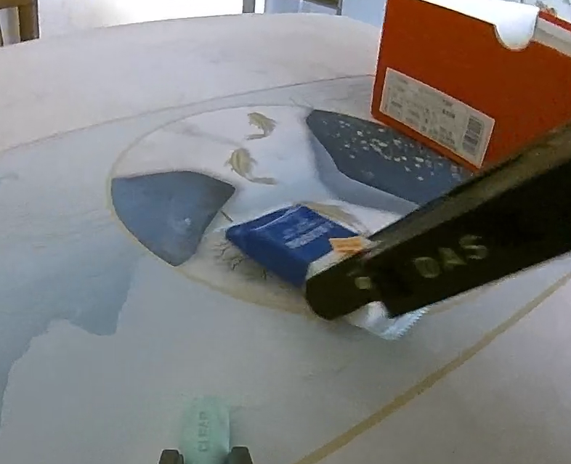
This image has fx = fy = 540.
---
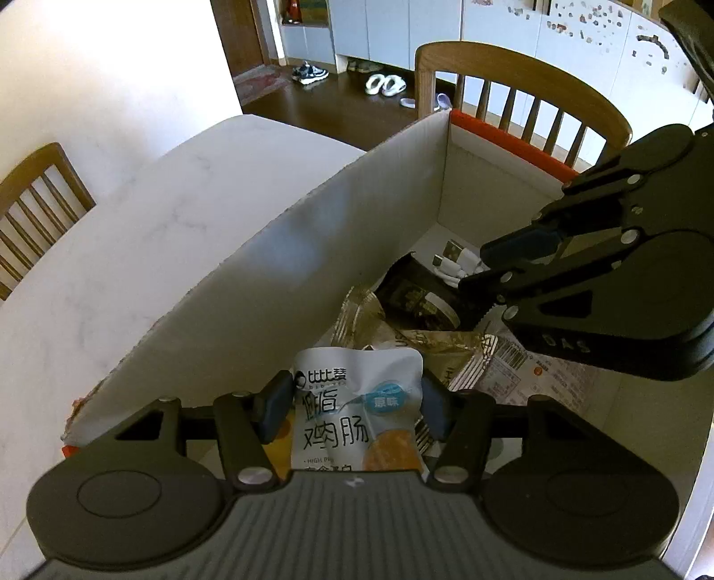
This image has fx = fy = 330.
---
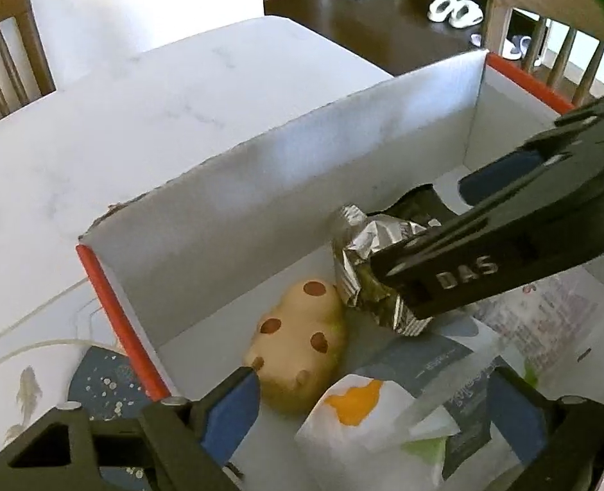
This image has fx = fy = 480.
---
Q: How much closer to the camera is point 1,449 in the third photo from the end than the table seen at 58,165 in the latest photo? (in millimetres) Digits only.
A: 258
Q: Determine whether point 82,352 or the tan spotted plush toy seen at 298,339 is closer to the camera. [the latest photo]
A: tan spotted plush toy seen at 298,339
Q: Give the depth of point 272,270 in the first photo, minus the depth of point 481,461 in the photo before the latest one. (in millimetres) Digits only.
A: 172
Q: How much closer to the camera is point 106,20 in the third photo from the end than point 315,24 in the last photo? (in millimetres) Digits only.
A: 860
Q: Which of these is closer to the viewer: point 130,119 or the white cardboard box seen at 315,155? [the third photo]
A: white cardboard box seen at 315,155
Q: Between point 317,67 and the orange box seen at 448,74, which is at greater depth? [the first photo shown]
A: point 317,67
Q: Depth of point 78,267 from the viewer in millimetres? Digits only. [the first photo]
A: 240
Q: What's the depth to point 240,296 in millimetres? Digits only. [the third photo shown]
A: 306
